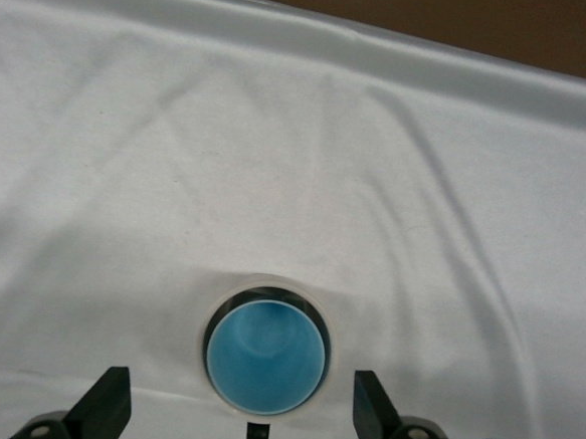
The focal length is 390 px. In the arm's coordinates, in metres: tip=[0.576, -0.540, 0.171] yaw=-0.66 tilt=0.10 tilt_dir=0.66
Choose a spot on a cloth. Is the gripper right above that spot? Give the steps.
Cloth: at (154, 151)
Where the gripper would land: (249, 334)
Error right in the picture ≈ -0.082 m
Error up in the picture ≈ 0.143 m
Picture right, in the arm's axes = (cos(yaw), sin(yaw)) = (cos(-0.66), sin(-0.66)) = (0.790, -0.613)
Picture up, in the arm's axes = (-sin(yaw), cos(yaw)) = (0.613, 0.790)
Move = error right × picture right + error up × picture up = -0.082 × (0.790, -0.613) + 0.143 × (0.613, 0.790) = (0.023, 0.163) m
New position = tip + move = (0.576, -0.540) + (0.023, 0.163) = (0.599, -0.377) m
Length of the move = √(0.023² + 0.163²) = 0.165 m
Lined up (within 0.02 m)? 0.165 ≥ 0.02, so no
